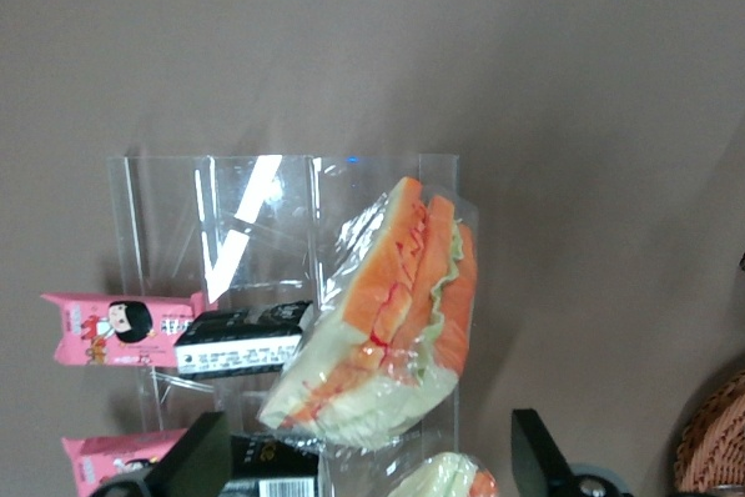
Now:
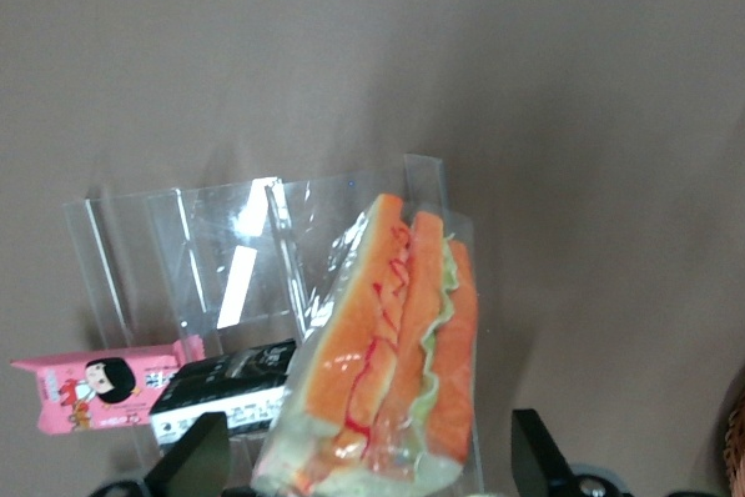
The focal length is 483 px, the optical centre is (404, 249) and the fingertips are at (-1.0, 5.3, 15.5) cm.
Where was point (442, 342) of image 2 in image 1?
[448, 294]
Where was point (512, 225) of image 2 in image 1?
[507, 231]
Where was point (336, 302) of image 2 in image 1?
[366, 252]
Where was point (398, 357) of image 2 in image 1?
[413, 299]
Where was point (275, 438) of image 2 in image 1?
[305, 352]
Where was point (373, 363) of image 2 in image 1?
[394, 298]
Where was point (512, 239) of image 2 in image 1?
[506, 244]
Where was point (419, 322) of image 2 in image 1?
[430, 278]
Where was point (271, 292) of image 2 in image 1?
[282, 263]
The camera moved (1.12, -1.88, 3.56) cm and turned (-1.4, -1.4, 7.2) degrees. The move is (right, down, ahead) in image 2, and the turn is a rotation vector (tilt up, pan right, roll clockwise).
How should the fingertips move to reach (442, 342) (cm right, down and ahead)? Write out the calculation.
In image 1: (448, 294)
Lens distortion: small
With the camera's turn undone = (448, 294) rotated by (1.4, 1.4, -7.2) degrees = (464, 276)
Parallax in y = 276 - 342 = -66 px
Pixels from centre = 276 - 249 = 27 px
Depth = (focal length * move down - pixels from centre * move ahead) / parallax = (483 * (-1.88) - 27 * 3.56) / (-66) = (-908.04 - 96.12) / (-66) = -1004.16 / (-66) = 15.2 cm
Right of the camera = (x - centre x) * depth / focal length = (442 - 404) * 15.2 / 483 = 1.2 cm
Down from the camera = (y - centre y) * depth / focal length = (342 - 249) * 15.2 / 483 = 2.9 cm
Offset = (right, down, depth) - fingertips = (1.2, 2.9, 15.2) - (-1.0, 5.3, 15.5) = (2.2, -2.4, -0.3) cm
Between the fingers? no
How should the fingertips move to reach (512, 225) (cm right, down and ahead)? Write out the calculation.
In image 1: (507, 231)
Lens distortion: small
With the camera's turn undone = (507, 231) rotated by (1.4, 1.4, -7.2) degrees = (516, 205)
Parallax in y = 205 - 225 = -20 px
Pixels from centre = 205 - 249 = -44 px
Depth = (focal length * move down - pixels from centre * move ahead) / parallax = (483 * (-1.88) - (-44) * 3.56) / (-20) = (-908.04 - (-156.64)) / (-20) = -751.4 / (-20) = 37.6 cm
Right of the camera = (x - centre x) * depth / focal length = (512 - 404) * 37.6 / 483 = 8.4 cm
Down from the camera = (y - centre y) * depth / focal length = (225 - 249) * 37.6 / 483 = -1.9 cm
Offset = (right, down, depth) - fingertips = (8.4, -1.9, 37.6) - (-1.0, 5.3, 15.5) = (9.4, -7.2, 22.1) cm
Between the fingers? no
